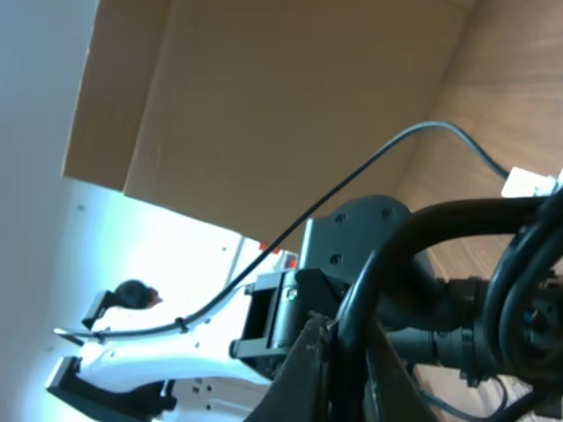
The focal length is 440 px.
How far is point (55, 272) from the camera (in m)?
2.295
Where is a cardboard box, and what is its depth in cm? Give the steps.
Position in the image: (274, 40)
Edge pixels: (93, 33), (428, 105)
Size in the image = √((428 − 93)² + (105 − 33)²) = 343 px
Physical size ≈ 73.5 cm
Distance = focal length × physical size ÷ size in the image = 440 × 73.5 ÷ 343 = 94.3 cm
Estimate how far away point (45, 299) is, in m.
2.329
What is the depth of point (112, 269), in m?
2.323
